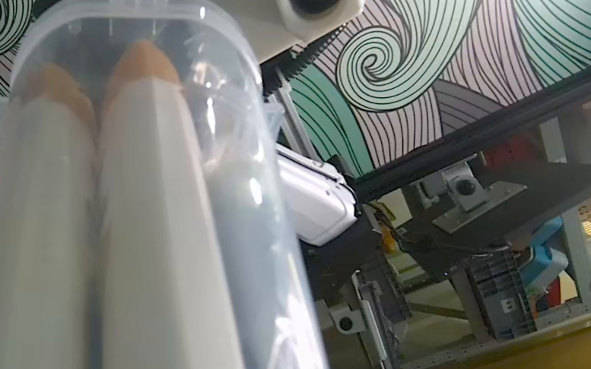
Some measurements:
the depth at the spot at x=569, y=42? (Unit: cm) Tell me briefly.
Depth: 88.5 cm.
Distance of the spot at x=394, y=201 from the lens? (Unit: cm) Tell me briefly.
Close to 94.0 cm.
What distance separates the spot at x=403, y=106 from the spot at x=465, y=133? (Unit: cm) Tell me briefly.
10.3 cm or so.
Farther one, the spot at x=465, y=133 or the spot at x=338, y=238? Tell me briefly.
Looks like the spot at x=465, y=133.
